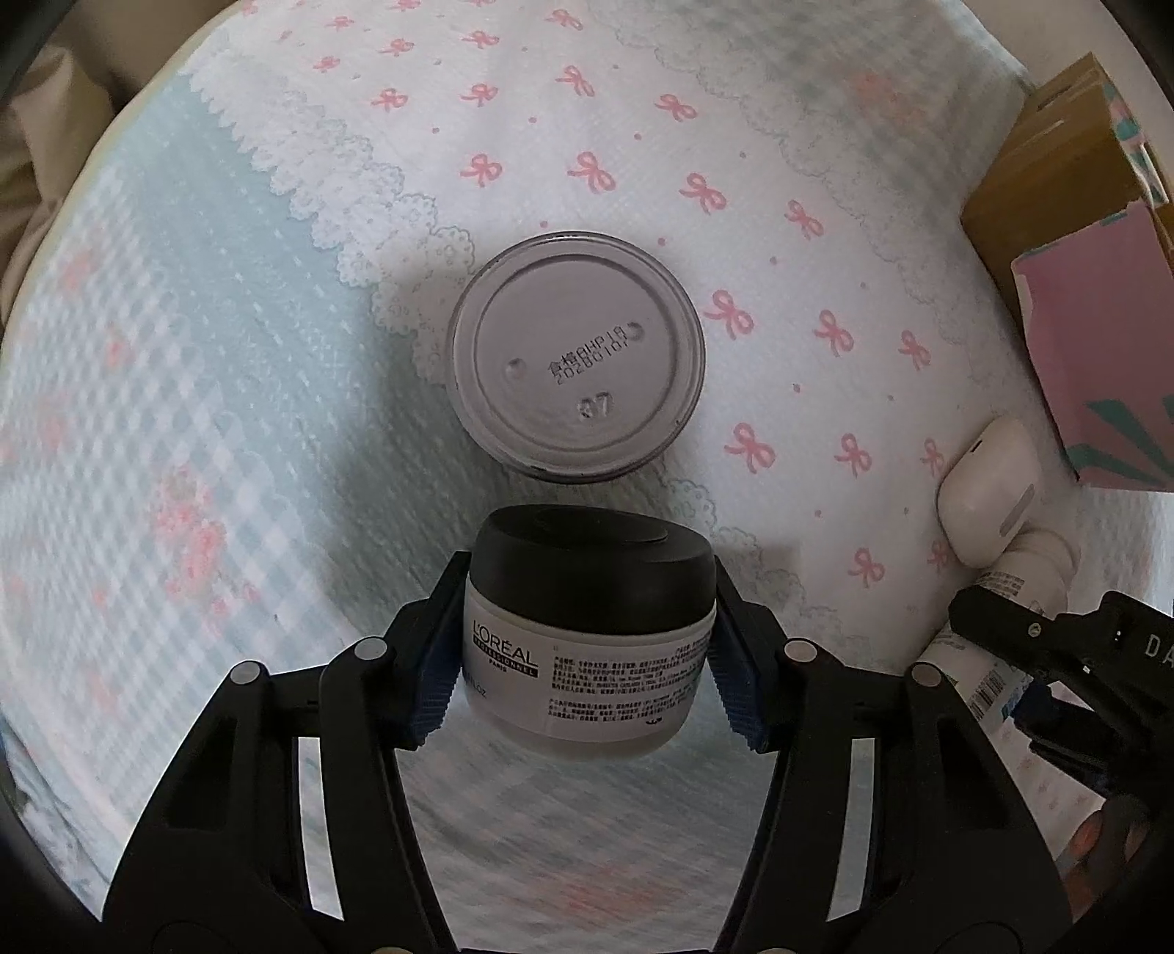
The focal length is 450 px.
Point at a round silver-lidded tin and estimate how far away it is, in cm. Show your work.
Location: (577, 346)
Edges: (449, 357), (704, 357)
Span in the image = 704 - 449 = 255 px
True span: about 5.0 cm
Distance from the camera = focal length * true span / span in the image = 450 * 5.0 / 255 = 8.8 cm
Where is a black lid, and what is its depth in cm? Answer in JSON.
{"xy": [569, 568], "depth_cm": 7.5}
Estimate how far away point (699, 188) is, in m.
0.121
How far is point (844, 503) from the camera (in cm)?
12.2
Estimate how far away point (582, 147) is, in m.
0.119
